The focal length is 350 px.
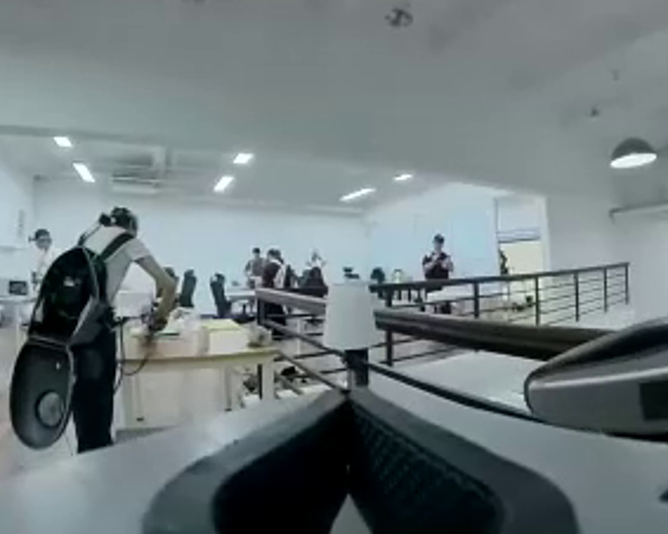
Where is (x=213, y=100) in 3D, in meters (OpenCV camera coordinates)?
(-0.972, -1.313, 2.568)

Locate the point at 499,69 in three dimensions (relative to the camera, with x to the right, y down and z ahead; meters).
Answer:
(2.034, -2.353, 3.693)

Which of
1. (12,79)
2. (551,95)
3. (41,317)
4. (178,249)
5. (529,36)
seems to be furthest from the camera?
(178,249)

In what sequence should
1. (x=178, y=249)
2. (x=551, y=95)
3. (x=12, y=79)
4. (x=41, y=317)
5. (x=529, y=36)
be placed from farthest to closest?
(x=178, y=249) > (x=551, y=95) > (x=529, y=36) > (x=12, y=79) > (x=41, y=317)

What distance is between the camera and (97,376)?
1435 millimetres

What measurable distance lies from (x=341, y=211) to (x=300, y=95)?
3.236 m

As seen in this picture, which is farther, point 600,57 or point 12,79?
point 600,57

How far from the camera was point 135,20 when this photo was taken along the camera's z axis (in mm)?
2181

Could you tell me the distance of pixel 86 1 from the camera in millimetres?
1973

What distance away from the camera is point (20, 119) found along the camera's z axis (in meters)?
1.903

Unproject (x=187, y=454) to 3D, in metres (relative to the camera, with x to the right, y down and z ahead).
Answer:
(-0.326, 0.432, 0.746)

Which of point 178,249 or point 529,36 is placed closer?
point 529,36

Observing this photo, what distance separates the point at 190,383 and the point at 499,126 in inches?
186.74

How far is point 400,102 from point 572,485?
11.917 ft

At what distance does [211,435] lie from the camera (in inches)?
33.59

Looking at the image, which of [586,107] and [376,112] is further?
[586,107]

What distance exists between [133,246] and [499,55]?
13.499ft

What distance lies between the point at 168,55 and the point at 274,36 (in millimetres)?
971

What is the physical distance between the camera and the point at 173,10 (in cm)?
230.6

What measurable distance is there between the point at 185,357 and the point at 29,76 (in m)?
2.327

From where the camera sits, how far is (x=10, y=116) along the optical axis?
1.865 meters

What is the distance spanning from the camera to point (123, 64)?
2.199 m

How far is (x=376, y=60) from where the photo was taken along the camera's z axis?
10.811ft
